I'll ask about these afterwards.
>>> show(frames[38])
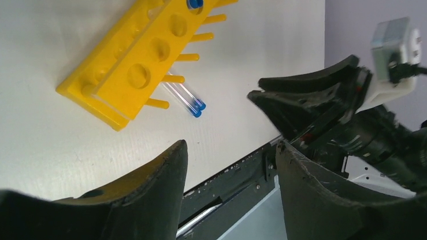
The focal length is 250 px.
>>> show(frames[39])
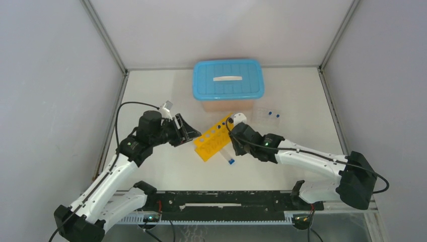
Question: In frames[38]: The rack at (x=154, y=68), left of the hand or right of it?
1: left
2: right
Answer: 1

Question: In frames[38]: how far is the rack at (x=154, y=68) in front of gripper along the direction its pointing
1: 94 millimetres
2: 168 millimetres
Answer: 1

